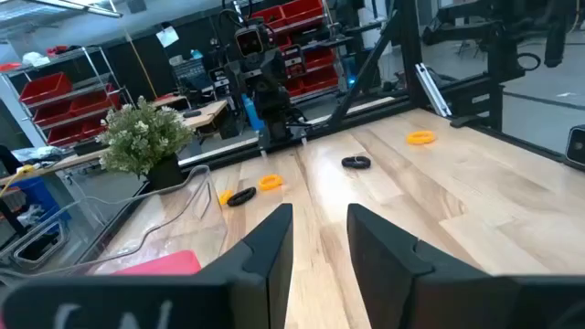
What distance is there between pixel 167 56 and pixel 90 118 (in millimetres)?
1219

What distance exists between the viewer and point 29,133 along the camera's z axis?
353.8 cm

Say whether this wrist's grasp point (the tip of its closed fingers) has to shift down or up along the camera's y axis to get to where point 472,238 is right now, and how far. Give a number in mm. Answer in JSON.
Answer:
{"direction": "down", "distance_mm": 59}

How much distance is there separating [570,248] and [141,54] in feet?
14.468

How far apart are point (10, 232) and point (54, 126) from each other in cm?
179.6

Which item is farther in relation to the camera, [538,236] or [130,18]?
[130,18]

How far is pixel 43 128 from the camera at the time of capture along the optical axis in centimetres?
352.5

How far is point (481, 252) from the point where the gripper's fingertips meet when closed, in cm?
27.4

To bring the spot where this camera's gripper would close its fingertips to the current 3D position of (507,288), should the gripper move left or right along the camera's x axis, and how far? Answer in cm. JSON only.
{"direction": "right", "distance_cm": 1.7}

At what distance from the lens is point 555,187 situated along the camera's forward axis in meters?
0.358

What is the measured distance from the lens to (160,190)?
0.665 meters

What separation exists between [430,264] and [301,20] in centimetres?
389.5

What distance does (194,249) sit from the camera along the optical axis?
45.5cm

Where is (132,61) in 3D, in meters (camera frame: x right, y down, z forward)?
(-2.082, -1.355, 3.769)

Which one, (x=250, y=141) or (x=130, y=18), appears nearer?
(x=250, y=141)

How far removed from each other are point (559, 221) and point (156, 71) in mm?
4290

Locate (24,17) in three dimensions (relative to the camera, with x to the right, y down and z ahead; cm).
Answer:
(-329.7, -181.8, 357.8)

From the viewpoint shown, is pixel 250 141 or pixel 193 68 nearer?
pixel 250 141

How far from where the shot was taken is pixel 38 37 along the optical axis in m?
3.648

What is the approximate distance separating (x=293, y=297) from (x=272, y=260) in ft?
0.924

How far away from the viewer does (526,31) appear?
0.670m

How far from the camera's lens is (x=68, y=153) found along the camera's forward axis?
2.082 m

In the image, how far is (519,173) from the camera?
1.322 feet

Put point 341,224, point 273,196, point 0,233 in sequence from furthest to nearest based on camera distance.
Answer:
point 0,233 → point 273,196 → point 341,224

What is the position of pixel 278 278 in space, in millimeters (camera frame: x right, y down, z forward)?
(-4, 26, 70)

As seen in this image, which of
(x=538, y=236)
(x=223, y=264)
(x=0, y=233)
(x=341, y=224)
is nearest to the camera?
(x=223, y=264)

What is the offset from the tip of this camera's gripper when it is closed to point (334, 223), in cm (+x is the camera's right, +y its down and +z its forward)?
(4.5, 6.1, 31.1)
